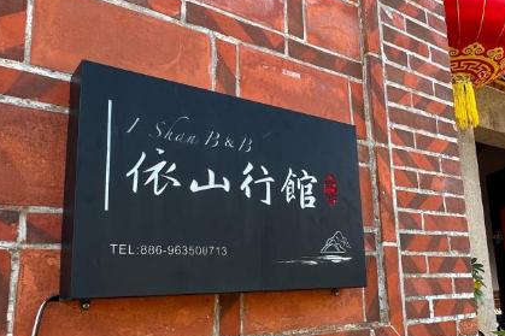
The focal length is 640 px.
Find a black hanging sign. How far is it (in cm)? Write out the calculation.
Position in the image: (203, 193)
Endpoints: (70, 170), (360, 219)
Size in pixels = √((360 − 70)² + (219 − 170)²) = 294 px
Real size ≈ 72.7 cm
Depth = focal length × real size / size in pixels = 640 × 72.7 / 294 = 158.3 cm
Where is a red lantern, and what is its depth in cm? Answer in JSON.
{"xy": [483, 30], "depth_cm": 280.7}
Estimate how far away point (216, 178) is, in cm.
160.3
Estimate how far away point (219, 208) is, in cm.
159.9
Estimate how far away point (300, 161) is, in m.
1.759
